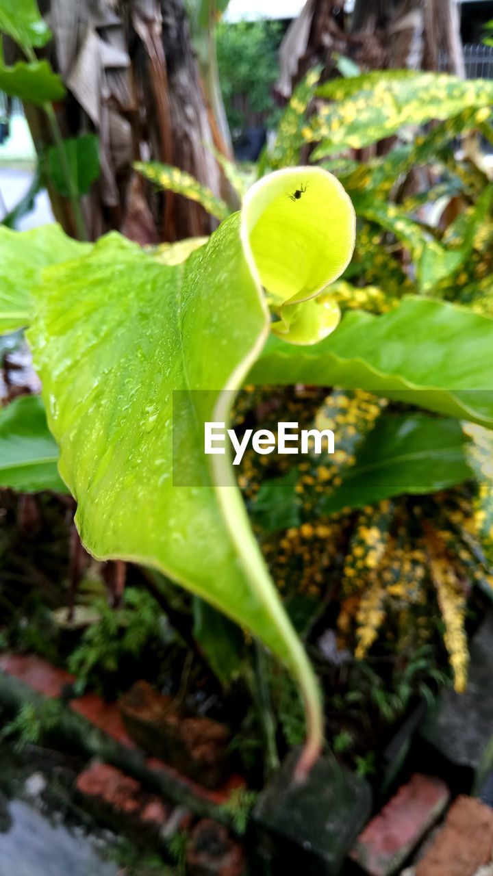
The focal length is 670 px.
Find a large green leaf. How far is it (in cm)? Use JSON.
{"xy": [173, 383], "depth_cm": 44.0}
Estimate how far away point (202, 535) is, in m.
0.370
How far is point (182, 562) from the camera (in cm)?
36.7
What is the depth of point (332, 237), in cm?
44.3
